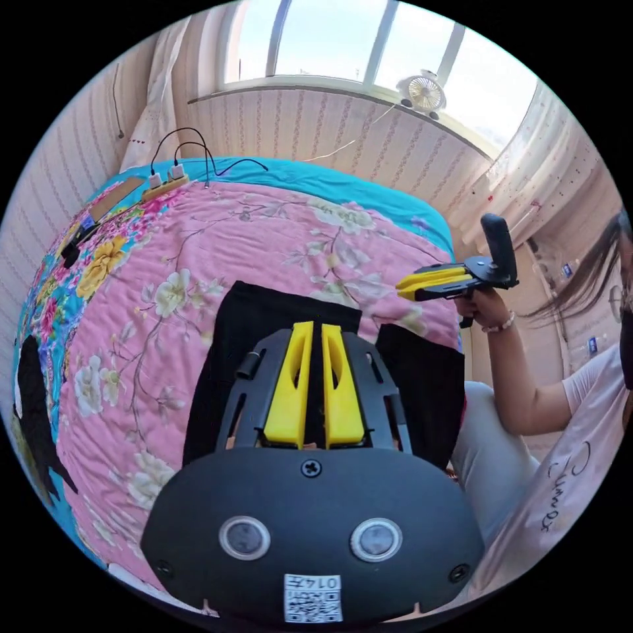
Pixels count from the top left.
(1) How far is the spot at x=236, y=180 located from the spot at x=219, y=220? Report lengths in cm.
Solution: 24.9 cm
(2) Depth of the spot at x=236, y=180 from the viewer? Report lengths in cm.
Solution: 50.4 cm
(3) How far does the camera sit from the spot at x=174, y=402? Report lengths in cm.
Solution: 24.0 cm
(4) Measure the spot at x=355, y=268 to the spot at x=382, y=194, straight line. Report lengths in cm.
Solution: 41.0 cm
